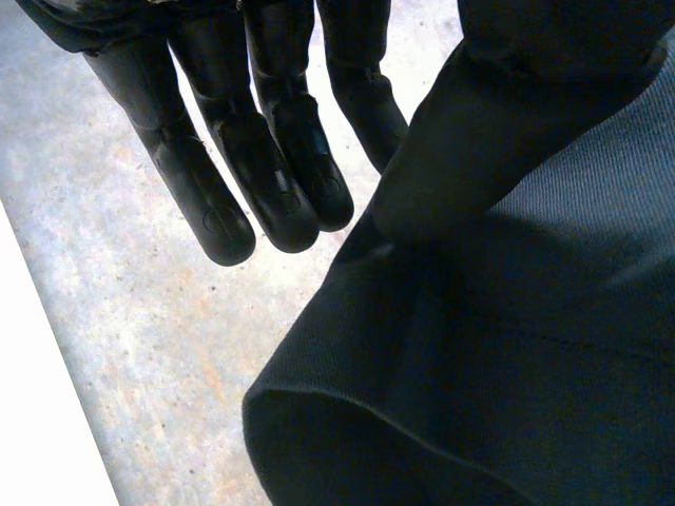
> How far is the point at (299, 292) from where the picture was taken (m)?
Approximately 0.793 m.
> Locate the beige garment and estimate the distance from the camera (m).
Can't see any beige garment.
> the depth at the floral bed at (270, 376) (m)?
Not visible.
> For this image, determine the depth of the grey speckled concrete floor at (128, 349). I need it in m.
Approximately 0.765 m.
